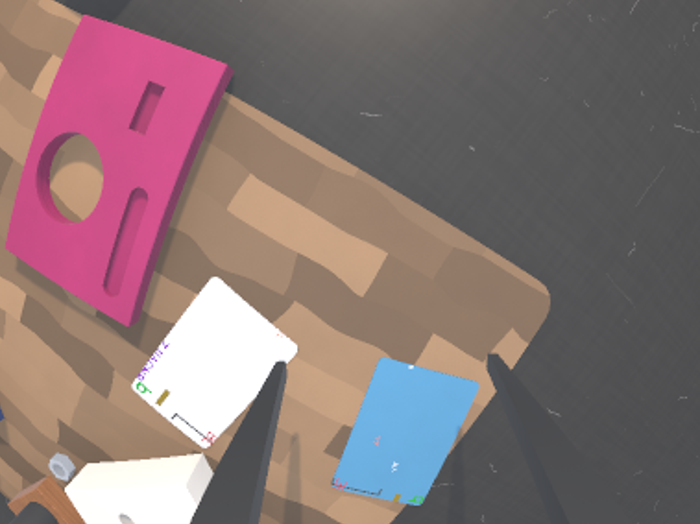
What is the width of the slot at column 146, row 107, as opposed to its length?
~10 millimetres

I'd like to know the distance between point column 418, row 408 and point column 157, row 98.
~197 millimetres

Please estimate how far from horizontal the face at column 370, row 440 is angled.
~0 deg

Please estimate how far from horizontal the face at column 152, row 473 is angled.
~90 deg

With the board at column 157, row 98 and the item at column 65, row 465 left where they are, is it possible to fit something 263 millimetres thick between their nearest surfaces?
nope

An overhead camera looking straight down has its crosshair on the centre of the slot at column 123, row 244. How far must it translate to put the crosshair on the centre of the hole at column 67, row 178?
~47 millimetres

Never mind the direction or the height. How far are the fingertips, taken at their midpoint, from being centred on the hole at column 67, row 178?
~173 millimetres

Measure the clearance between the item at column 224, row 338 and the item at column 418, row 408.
~38 millimetres

